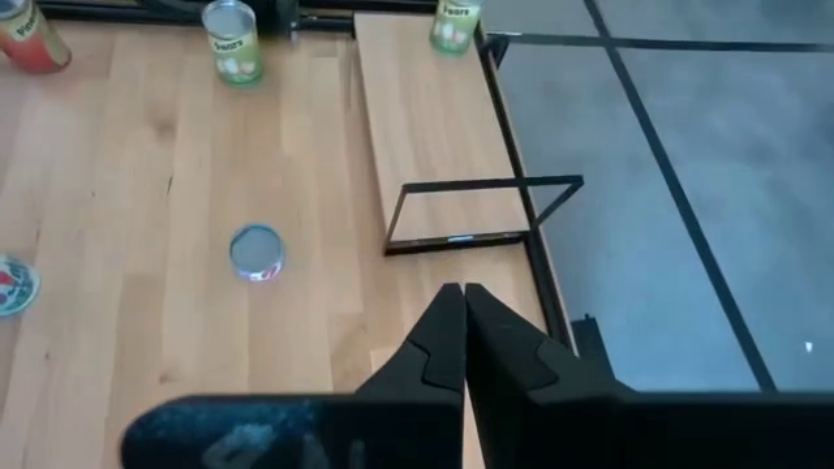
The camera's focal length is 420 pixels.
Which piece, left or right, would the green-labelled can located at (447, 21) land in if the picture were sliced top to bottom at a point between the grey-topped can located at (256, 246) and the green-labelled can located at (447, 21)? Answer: Right
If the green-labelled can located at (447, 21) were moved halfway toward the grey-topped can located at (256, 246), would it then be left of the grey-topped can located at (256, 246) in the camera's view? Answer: No
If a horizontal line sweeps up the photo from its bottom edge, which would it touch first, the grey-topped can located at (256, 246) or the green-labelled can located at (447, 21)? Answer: The grey-topped can
